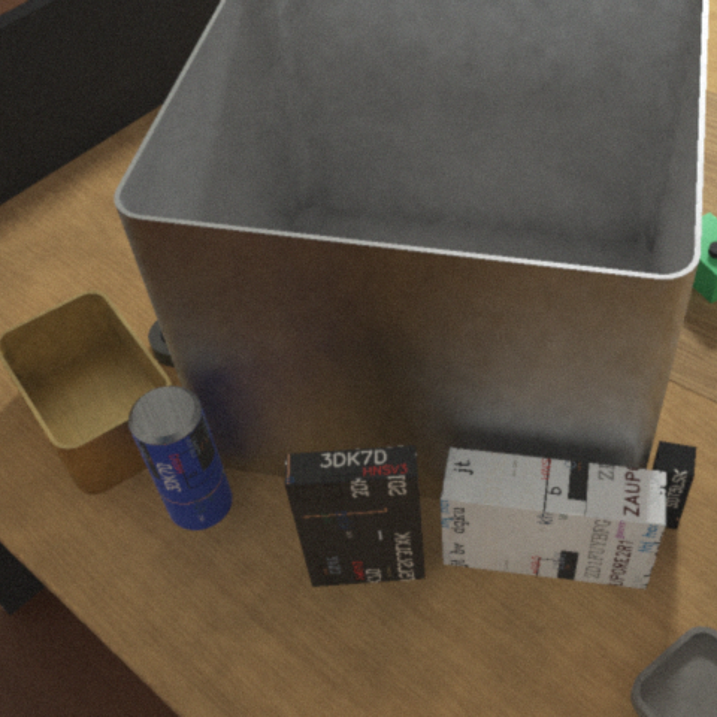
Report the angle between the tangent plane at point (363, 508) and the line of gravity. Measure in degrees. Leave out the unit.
0
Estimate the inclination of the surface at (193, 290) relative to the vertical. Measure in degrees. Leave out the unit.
0
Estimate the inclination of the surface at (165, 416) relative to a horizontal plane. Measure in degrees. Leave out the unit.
0
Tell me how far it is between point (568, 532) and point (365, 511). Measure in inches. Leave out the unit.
5.9
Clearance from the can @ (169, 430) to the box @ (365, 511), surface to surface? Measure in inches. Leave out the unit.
3.3
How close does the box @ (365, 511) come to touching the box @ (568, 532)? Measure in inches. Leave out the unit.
0.6
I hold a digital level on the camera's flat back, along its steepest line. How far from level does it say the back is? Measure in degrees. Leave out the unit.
39
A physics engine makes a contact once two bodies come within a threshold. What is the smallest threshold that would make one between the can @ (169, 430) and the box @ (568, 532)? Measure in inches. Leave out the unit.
7.1
